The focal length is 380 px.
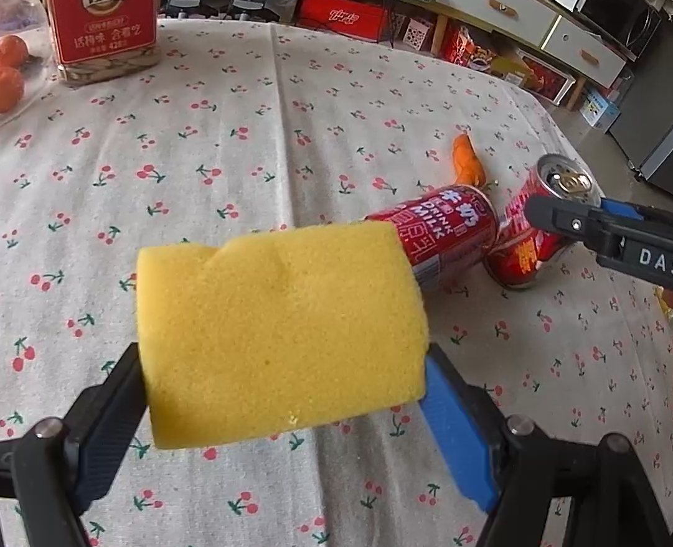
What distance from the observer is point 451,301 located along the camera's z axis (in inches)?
8.83

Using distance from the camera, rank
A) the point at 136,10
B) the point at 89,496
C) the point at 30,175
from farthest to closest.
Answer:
the point at 136,10, the point at 30,175, the point at 89,496

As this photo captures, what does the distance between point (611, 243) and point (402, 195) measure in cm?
15.3

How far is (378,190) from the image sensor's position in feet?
0.835

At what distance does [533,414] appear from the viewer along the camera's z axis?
0.659 ft

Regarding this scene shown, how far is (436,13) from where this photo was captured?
1.026 metres

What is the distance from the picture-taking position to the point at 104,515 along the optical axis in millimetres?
112

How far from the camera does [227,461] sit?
0.467 ft

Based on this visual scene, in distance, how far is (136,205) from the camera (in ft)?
0.619

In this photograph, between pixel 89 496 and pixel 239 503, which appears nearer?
pixel 89 496

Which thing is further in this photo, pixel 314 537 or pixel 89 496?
pixel 314 537

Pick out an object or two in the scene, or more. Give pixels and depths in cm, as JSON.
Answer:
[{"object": "yellow sponge", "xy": [280, 331], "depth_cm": 10.3}]

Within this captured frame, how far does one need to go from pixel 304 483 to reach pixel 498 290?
0.172m

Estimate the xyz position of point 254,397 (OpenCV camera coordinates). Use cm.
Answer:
(-2.1, 3.3, 9.5)

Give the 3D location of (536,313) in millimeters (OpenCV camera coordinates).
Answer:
(141, 30, 241)

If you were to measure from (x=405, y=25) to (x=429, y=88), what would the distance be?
39.09 inches

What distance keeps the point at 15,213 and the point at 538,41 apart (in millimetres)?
1523

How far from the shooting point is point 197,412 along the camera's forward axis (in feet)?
0.299
